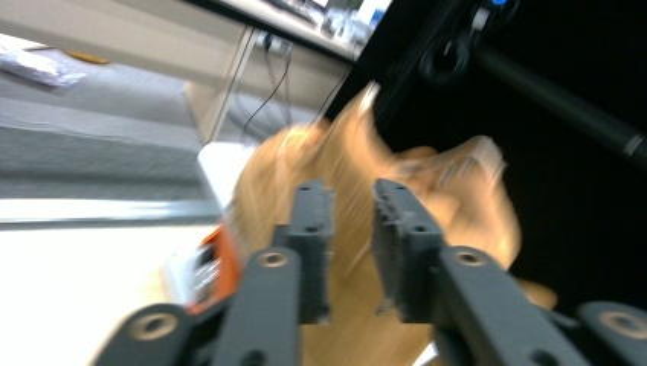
Point column 379, row 28 sits 45 in from the camera.
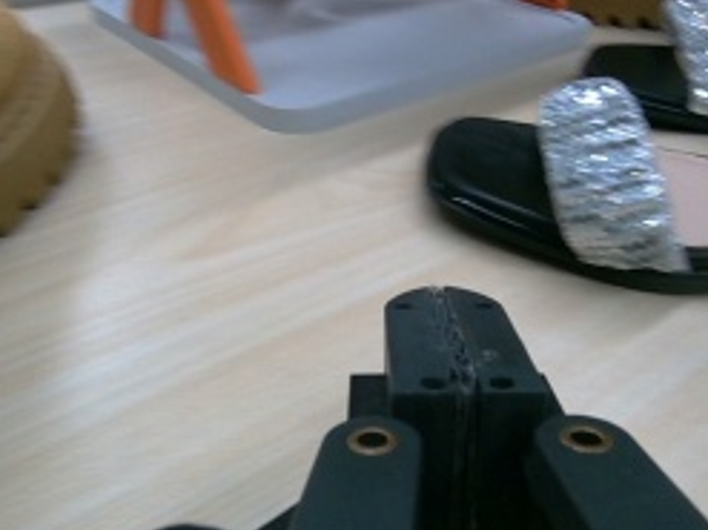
Point column 583, row 247 sits 8 in from the camera.
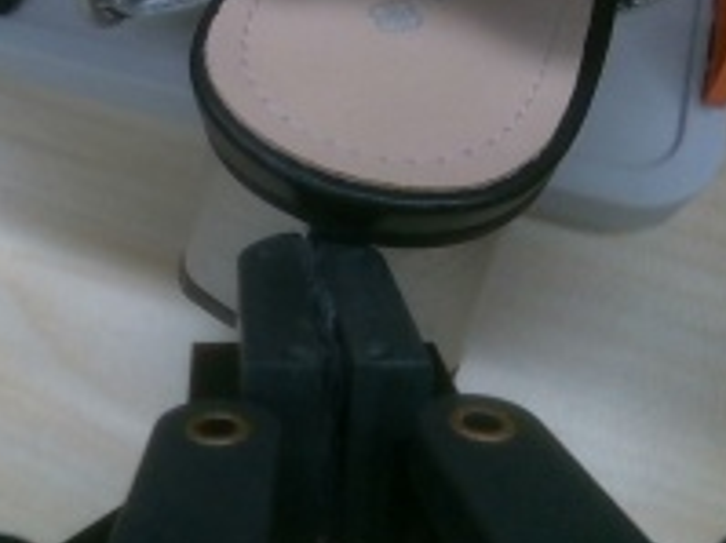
Point column 563, row 413 sits 7 in from the camera.
